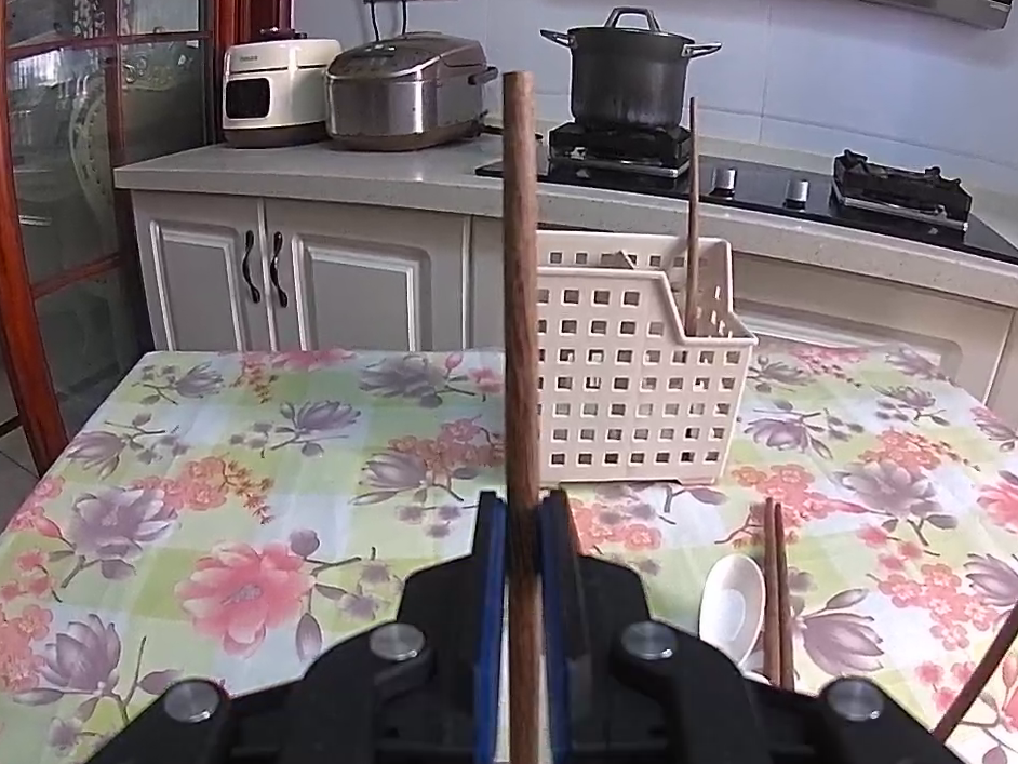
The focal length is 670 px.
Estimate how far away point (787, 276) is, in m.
0.772
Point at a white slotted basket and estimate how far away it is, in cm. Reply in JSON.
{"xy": [637, 401], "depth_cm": 39.5}
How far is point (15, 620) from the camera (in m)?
0.264
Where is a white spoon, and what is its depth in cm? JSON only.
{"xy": [733, 595], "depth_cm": 31.3}
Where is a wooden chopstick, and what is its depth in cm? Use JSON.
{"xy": [517, 104], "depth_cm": 11.8}
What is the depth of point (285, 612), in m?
0.308
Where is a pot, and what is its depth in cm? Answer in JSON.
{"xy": [631, 74], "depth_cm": 94.6}
